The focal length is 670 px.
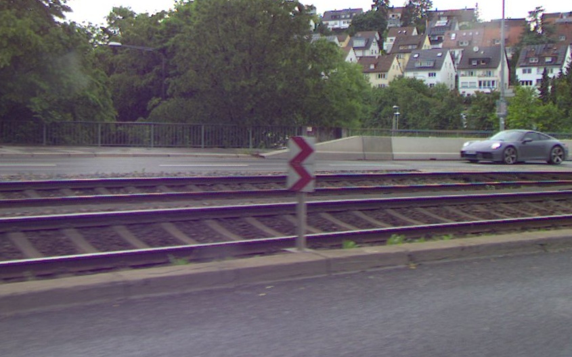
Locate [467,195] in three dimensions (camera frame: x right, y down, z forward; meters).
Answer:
(3.00, 0.25, 12.11)

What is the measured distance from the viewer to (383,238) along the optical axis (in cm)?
772

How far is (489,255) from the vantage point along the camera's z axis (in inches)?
286

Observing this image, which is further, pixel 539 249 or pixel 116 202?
pixel 116 202

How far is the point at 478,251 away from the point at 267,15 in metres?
23.1

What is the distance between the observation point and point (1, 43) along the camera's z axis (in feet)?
72.8

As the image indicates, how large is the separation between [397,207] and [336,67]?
23.9 metres

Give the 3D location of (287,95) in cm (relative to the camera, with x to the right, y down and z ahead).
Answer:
(1, -345, 2920)

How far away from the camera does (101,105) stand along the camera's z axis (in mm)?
27228

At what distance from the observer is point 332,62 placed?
31719 millimetres

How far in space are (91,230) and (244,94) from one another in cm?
2066

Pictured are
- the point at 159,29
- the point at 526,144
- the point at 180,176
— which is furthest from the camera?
the point at 159,29

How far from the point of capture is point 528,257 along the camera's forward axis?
7378 mm

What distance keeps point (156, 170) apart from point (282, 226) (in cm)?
559

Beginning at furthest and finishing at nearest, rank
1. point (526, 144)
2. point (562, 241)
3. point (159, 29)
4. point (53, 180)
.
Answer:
point (159, 29) > point (526, 144) > point (53, 180) > point (562, 241)

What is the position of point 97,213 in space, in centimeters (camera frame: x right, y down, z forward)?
(-232, 43, 804)

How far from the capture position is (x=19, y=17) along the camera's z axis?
22263 mm

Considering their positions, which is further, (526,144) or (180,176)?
(526,144)

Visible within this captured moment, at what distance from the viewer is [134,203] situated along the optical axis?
8.99m

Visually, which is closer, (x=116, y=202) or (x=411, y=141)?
(x=116, y=202)

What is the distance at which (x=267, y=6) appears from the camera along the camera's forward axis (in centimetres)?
2736

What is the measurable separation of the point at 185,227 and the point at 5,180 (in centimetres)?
461

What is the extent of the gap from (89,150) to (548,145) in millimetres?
17954
